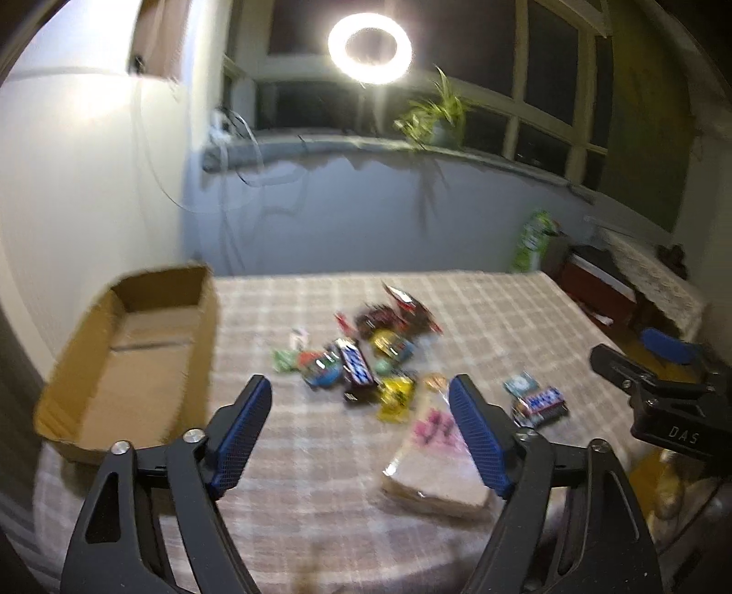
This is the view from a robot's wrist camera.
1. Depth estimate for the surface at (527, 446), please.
I'd estimate 6.5 cm.
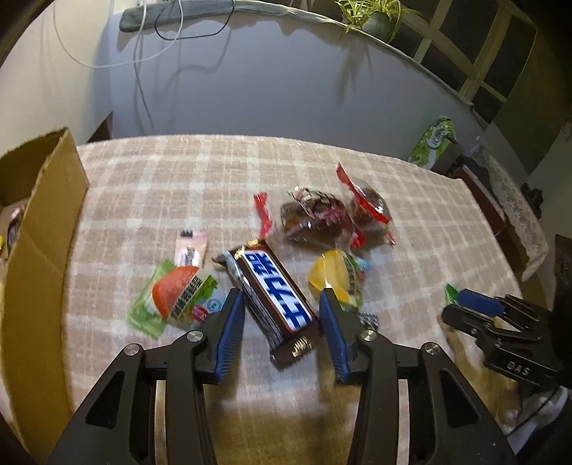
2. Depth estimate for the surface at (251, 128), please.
I'd estimate 62.7 cm.
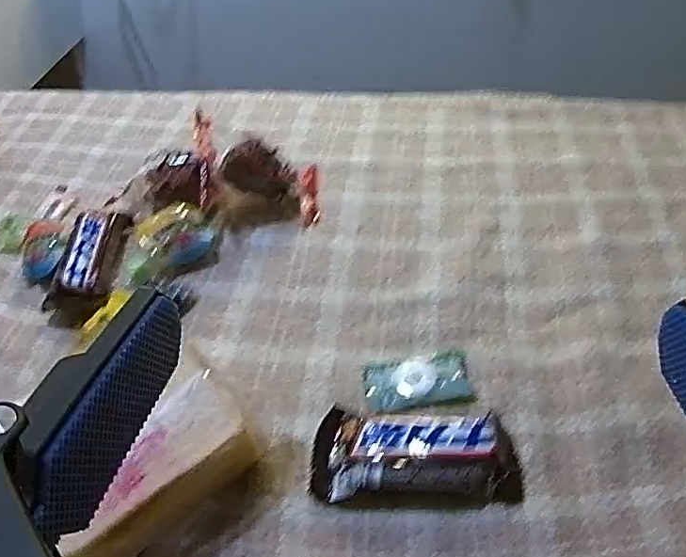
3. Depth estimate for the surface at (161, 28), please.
I'd estimate 83.5 cm.
